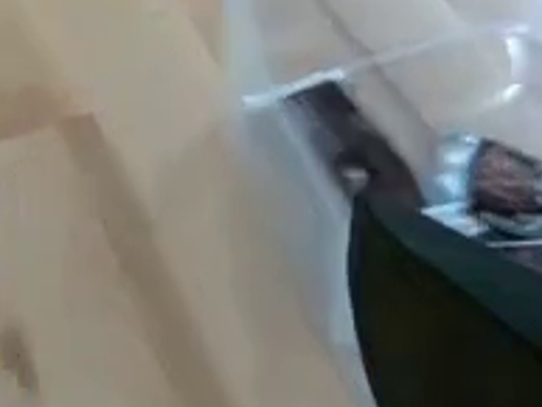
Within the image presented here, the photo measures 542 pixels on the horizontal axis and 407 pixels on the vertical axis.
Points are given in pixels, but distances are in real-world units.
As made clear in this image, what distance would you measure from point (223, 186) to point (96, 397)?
0.073 metres

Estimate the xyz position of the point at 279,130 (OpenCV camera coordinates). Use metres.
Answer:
(0.002, -0.023, 0.287)

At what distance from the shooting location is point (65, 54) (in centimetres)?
29.3

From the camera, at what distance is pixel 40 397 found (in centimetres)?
23.4

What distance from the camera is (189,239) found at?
264 millimetres

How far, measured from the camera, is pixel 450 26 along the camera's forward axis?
32.2cm

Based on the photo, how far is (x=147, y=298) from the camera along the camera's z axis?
9.94 inches

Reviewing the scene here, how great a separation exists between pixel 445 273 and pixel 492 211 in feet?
0.579

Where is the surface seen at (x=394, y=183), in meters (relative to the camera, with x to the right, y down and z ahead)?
(0.032, -0.006, 0.254)

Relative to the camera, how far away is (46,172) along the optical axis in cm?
26.8

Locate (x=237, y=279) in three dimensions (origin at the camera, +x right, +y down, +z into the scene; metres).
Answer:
(-0.010, 0.020, 0.260)

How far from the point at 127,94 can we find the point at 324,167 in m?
0.069

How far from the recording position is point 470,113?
303 millimetres

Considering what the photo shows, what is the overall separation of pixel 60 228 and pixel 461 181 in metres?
0.113

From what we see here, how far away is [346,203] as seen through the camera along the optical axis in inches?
10.09

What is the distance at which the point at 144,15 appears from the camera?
0.307 metres
